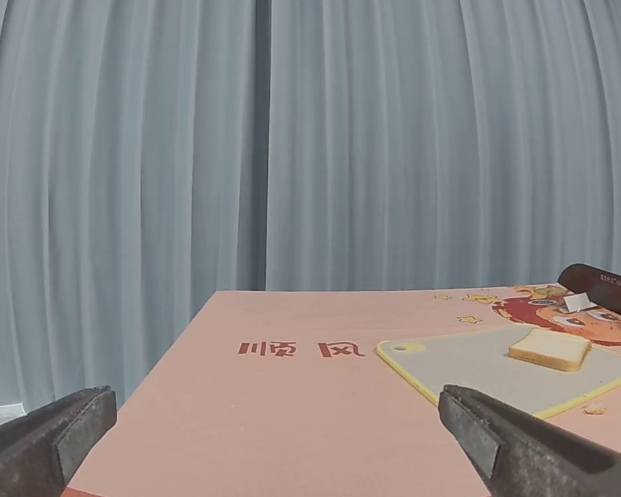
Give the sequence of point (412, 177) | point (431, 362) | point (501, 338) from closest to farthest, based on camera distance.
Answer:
point (431, 362)
point (501, 338)
point (412, 177)

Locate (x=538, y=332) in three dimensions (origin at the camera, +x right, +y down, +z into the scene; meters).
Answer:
(0.291, 0.108, 0.399)

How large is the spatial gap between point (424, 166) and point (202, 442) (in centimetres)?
121.2

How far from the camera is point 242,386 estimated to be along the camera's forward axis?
0.298m

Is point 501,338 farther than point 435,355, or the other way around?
point 501,338

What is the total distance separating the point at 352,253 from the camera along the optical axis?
125.4cm

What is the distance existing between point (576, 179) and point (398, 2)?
1072 mm

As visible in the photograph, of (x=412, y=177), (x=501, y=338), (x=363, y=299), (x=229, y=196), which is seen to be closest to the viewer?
(x=501, y=338)

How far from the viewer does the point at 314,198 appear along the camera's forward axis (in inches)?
46.80

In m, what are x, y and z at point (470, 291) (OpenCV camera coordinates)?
(0.349, 0.095, 0.728)

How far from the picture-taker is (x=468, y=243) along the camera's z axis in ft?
4.173

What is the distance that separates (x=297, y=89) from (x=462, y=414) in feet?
4.070

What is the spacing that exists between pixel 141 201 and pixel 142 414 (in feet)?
3.489

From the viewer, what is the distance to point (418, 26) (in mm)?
1183

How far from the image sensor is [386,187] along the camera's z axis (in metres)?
1.206

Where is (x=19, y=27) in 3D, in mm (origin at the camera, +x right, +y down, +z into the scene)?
(-1254, -970, 999)

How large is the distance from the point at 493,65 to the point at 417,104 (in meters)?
0.416

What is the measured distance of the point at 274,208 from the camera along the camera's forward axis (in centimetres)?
114.3

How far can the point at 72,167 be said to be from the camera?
110.1cm

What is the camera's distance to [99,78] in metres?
1.062

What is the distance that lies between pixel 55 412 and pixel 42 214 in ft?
4.662

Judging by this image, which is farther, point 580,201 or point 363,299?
point 580,201

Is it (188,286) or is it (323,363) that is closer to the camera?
(323,363)
